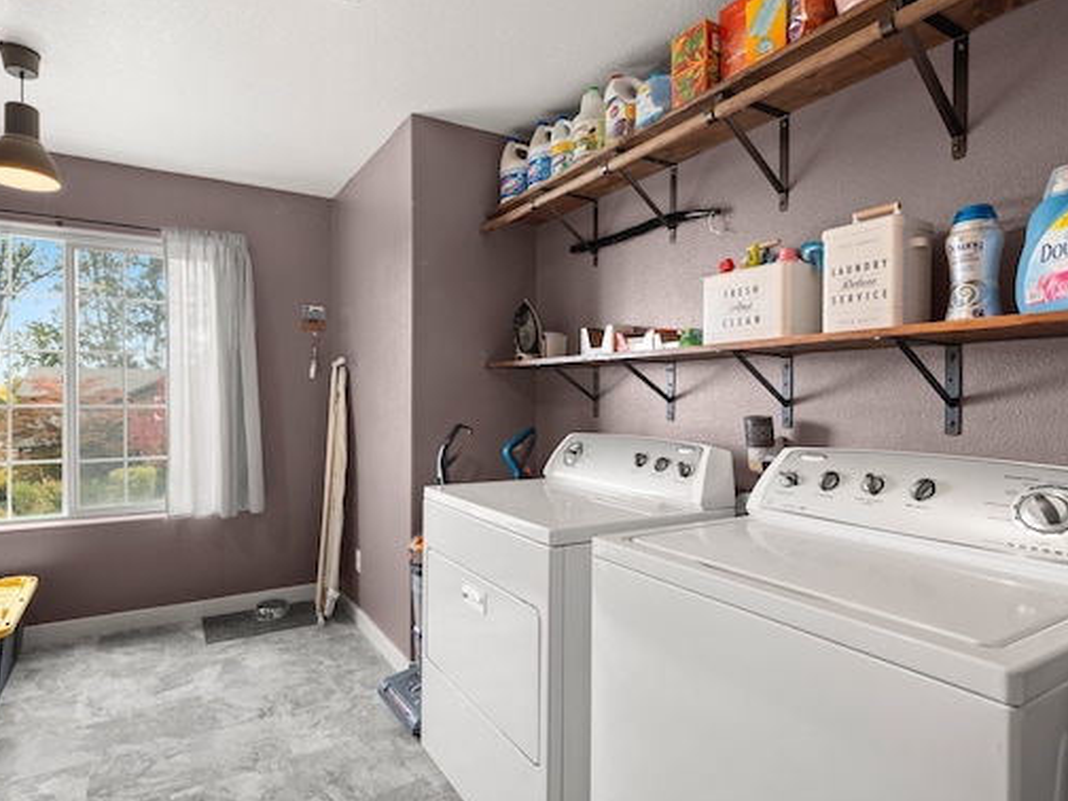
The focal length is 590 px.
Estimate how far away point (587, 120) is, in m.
2.129
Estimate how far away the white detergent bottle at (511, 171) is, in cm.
256.4
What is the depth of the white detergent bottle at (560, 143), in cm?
224.4
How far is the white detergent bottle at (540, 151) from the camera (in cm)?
236.7
